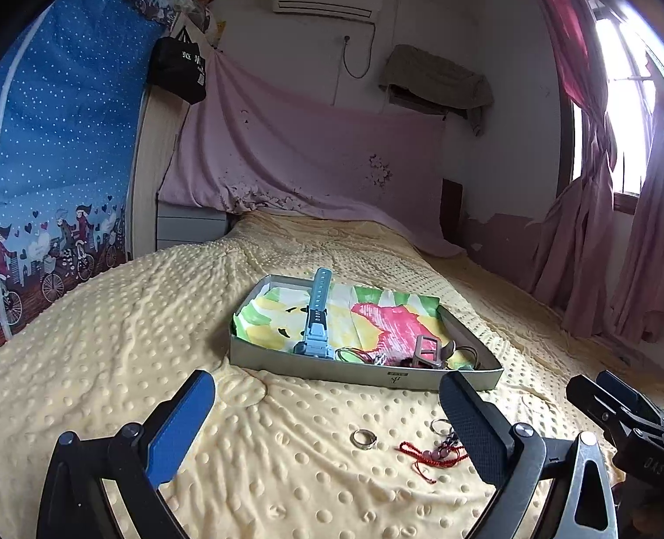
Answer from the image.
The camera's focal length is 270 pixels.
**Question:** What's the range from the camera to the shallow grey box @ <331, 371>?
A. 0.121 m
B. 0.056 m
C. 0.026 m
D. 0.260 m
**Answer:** D

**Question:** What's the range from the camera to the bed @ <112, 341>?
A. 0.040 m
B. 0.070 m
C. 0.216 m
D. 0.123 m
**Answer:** C

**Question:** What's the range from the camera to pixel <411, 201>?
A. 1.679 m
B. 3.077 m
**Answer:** A

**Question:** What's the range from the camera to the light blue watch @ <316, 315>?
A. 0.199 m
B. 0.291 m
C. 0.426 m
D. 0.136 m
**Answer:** B

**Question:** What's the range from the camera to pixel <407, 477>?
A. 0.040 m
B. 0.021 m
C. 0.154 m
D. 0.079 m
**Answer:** C

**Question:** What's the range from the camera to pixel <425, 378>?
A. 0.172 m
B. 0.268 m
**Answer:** B

